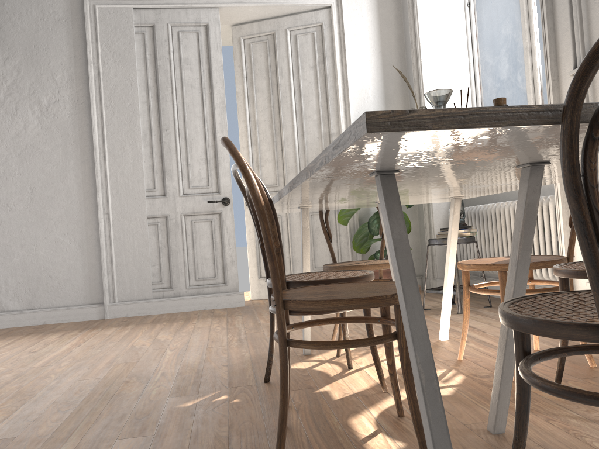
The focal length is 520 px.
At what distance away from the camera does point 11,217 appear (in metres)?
4.57

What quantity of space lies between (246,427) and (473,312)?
2333 millimetres

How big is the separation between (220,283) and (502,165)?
12.7 ft

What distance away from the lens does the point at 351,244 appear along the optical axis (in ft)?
16.4

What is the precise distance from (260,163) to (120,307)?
1913mm

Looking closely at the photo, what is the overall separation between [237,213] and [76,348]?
42907mm

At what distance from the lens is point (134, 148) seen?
473 cm

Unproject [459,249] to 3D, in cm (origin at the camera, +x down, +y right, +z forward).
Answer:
(18, 138, 447)

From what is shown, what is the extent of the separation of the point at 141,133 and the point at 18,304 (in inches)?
73.5

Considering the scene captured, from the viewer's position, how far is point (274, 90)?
521 centimetres

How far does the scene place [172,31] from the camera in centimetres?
484

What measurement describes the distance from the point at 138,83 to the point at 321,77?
1733 millimetres

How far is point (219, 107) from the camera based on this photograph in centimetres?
487

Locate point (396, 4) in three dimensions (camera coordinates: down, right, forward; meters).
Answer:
(-2.22, 0.96, 5.11)

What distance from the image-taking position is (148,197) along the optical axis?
4.75 meters

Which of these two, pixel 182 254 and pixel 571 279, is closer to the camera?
pixel 571 279

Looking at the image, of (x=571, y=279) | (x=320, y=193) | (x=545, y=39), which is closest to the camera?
(x=320, y=193)

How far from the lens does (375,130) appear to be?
70 centimetres

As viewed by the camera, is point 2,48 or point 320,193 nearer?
point 320,193

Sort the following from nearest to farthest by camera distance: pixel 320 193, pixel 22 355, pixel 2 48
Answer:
1. pixel 320 193
2. pixel 22 355
3. pixel 2 48

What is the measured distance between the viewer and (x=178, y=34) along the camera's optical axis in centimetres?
485

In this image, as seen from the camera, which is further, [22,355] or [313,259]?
[313,259]

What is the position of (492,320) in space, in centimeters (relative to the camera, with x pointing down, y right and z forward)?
(57, 121, 324)
